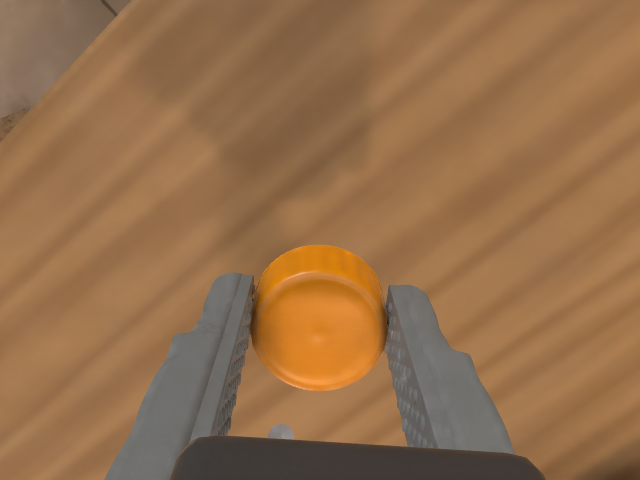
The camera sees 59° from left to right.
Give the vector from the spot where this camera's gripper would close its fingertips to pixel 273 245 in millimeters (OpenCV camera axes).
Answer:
(-22, -17, 100)

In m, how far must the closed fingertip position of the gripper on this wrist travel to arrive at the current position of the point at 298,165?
0.103

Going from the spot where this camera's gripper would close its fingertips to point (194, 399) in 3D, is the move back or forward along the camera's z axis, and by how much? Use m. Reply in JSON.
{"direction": "back", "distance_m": 0.063}

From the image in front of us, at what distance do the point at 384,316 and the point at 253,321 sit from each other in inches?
1.40

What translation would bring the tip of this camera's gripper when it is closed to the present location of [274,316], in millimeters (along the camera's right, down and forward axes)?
(-12, 1, -14)

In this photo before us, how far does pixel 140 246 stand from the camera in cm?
26.7

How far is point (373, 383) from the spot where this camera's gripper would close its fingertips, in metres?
0.140

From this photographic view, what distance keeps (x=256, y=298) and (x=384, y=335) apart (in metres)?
0.037

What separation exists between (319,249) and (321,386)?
39 millimetres

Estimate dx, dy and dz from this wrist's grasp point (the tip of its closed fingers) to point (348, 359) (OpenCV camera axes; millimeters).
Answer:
(8, 14, -10)

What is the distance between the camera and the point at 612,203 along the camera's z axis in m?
0.263

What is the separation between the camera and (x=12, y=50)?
3.130 feet

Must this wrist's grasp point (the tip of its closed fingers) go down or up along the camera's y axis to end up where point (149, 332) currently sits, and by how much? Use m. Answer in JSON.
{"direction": "down", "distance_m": 0.027}

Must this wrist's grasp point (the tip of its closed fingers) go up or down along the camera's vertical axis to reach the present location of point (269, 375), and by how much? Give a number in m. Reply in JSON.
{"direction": "down", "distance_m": 0.050}

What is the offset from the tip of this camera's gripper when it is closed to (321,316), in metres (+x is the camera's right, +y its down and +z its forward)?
(0.001, 0.001, -0.015)

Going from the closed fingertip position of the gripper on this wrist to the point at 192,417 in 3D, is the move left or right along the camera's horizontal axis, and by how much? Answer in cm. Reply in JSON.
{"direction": "left", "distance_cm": 2.2}

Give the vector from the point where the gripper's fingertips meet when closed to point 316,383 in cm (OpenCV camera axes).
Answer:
(-0.1, 2.1, -0.8)

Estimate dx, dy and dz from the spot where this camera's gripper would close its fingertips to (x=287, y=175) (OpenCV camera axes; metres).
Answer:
(-0.015, -0.048, 0.089)

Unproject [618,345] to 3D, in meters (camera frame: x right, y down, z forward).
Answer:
(0.151, 0.053, 0.288)

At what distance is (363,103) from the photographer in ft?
0.809
